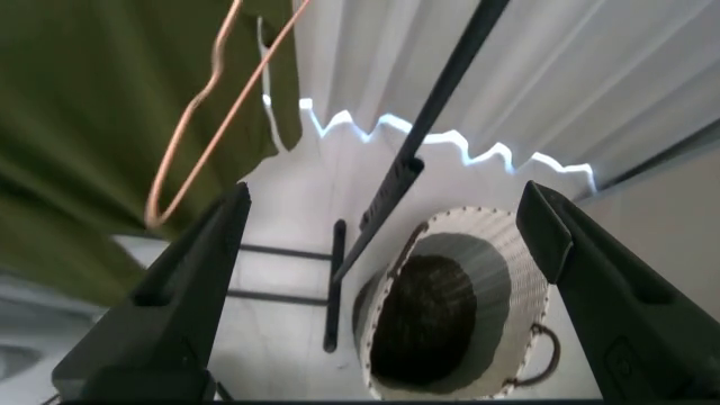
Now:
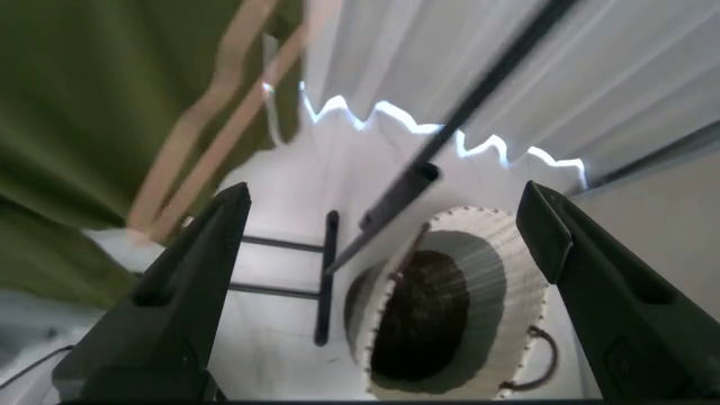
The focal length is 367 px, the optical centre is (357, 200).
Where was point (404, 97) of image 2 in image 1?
[407, 109]
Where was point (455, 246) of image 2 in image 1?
[459, 250]
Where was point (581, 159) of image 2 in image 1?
[588, 164]
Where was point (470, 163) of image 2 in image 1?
[475, 171]
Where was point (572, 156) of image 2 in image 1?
[579, 162]
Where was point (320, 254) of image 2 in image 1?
[328, 262]
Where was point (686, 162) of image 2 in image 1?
[691, 160]
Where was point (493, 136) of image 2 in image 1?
[497, 144]
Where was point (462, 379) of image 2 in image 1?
[469, 380]
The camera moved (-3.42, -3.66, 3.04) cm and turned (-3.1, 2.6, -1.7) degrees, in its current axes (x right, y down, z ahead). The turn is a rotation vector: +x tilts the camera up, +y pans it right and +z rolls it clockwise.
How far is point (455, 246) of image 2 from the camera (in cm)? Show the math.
In image 1: (459, 250)
Lens distortion: small
Without the rotation = (459, 250) rotated by (3.1, -2.6, 1.7) degrees = (440, 232)
Parallax in x = 440 − 455 = -15 px
Pixels from centre = 440 − 357 = 83 px
Depth = (focal length × move right − pixels from centre × move ahead) / parallax = (367 × (-3.42) − 83 × 3.04) / (-15) = (-1255.14 − 252.32) / (-15) = -1507.46 / (-15) = 100.5 cm
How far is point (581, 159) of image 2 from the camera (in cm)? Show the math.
In image 1: (588, 164)
Lens distortion: small
Without the rotation = (588, 164) rotated by (3.1, -2.6, 1.7) degrees = (568, 152)
Parallax in x = 568 − 581 = -13 px
Pixels from centre = 568 − 357 = 211 px
Depth = (focal length × move right − pixels from centre × move ahead) / parallax = (367 × (-3.42) − 211 × 3.04) / (-13) = (-1255.14 − 641.44) / (-13) = -1896.58 / (-13) = 145.9 cm
